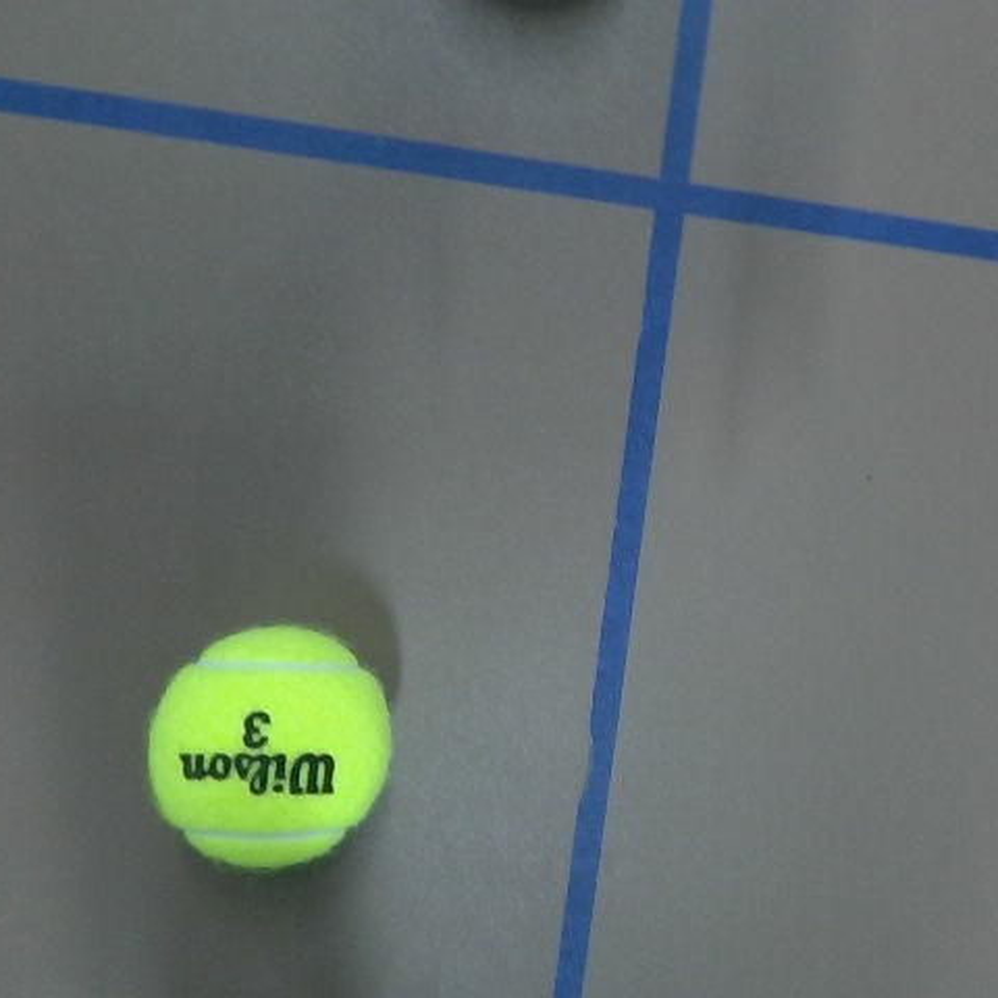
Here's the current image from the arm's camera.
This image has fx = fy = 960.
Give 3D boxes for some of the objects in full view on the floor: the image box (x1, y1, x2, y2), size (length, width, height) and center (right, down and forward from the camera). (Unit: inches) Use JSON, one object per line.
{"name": "yellow tennis ball", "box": [148, 626, 391, 869], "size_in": [2.5, 2.4, 2.5], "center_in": [-2.6, 2.7, 11.8]}

